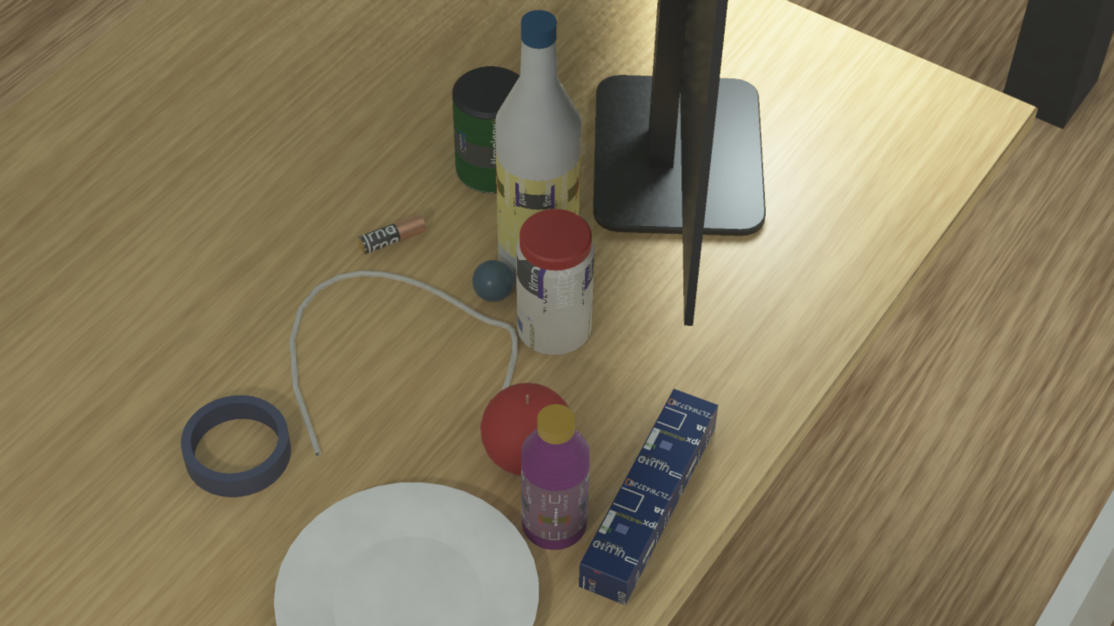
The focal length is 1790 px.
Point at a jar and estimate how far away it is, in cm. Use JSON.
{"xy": [554, 282], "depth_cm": 156.2}
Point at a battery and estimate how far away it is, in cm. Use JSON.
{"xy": [392, 234], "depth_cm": 172.1}
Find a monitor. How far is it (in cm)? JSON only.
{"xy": [653, 142], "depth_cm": 176.5}
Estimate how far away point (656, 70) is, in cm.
169.3
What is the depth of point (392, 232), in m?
1.721
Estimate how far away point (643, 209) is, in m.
1.754
